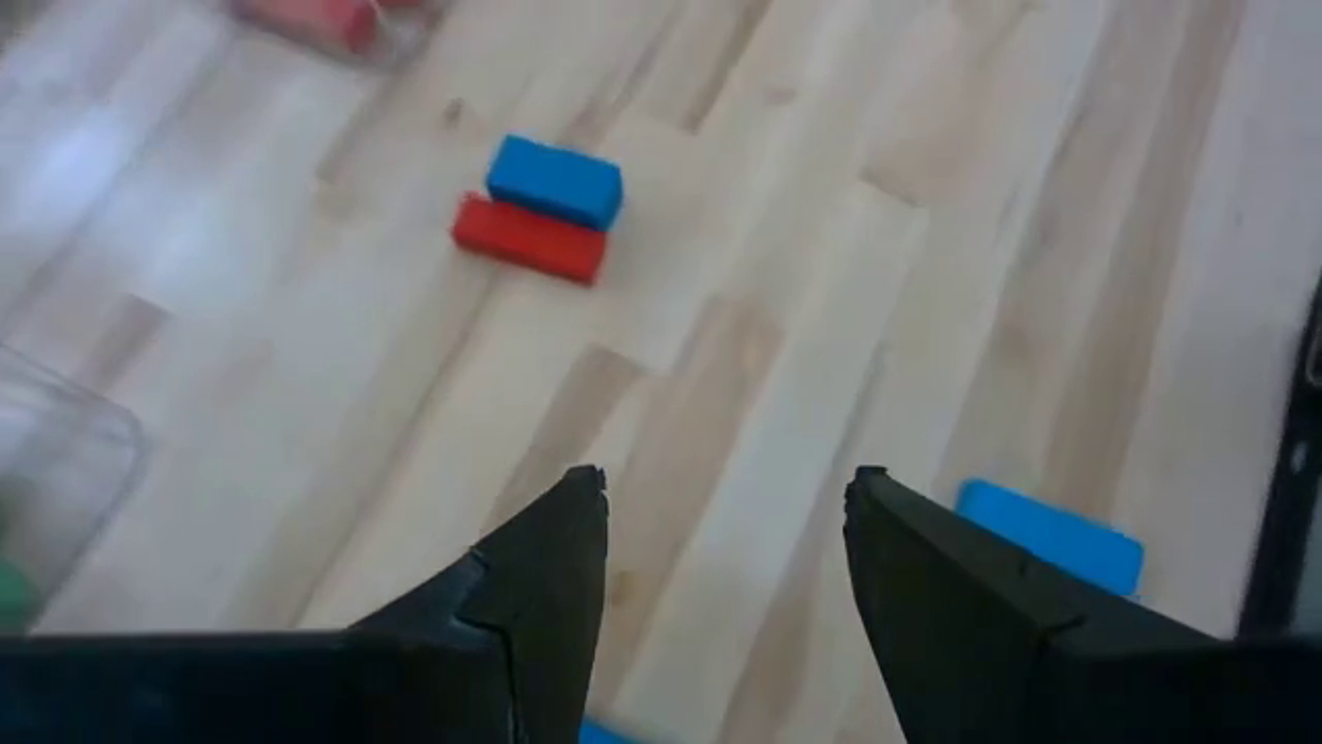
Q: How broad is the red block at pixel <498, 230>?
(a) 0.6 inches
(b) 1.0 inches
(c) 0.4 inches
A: b
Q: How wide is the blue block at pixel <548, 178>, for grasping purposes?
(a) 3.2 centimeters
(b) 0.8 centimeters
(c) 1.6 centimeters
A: a
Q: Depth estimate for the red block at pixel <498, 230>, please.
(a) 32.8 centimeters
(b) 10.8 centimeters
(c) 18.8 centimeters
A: a
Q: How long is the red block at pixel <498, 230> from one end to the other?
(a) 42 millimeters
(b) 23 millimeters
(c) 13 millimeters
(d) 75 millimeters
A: d
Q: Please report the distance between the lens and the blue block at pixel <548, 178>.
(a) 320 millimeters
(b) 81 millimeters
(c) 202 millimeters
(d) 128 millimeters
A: a
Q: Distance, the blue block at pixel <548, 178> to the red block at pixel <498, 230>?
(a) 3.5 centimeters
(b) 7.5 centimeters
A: a
